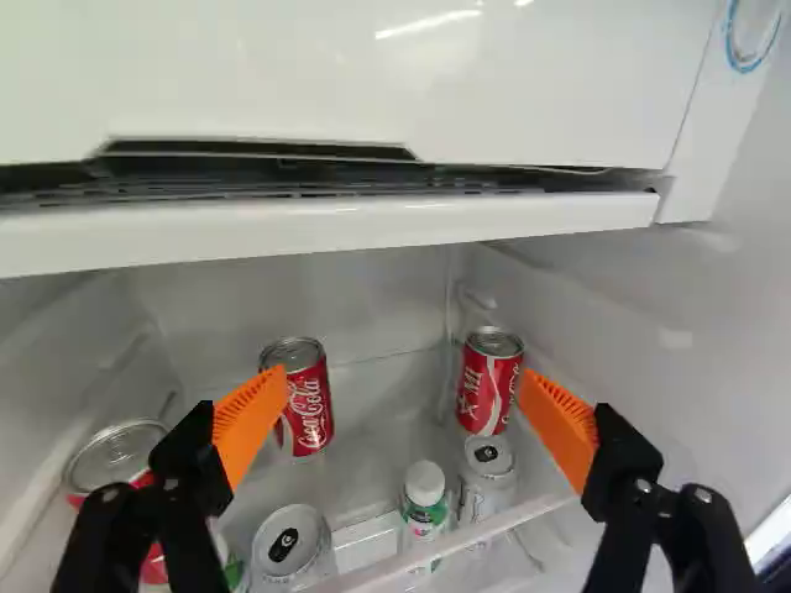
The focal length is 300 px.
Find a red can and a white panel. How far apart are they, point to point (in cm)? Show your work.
Red can: at (302, 410), depth ≈ 25.6 cm
White panel: at (371, 93), depth ≈ 8.1 cm
Gap in the image plane ≈ 16.9 cm
Depth gap = 25.6 - 8.1 = 17.5 cm
Distance = √(gap in the image plane² + depth gap²) = √(16.9² + 17.5²) = 24.3 cm
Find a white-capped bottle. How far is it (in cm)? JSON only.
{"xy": [424, 484], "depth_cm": 29.9}
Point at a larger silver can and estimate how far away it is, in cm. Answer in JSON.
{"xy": [292, 545], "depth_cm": 23.6}
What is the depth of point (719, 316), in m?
0.16
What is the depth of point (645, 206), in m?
0.14
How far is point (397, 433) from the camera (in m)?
0.48
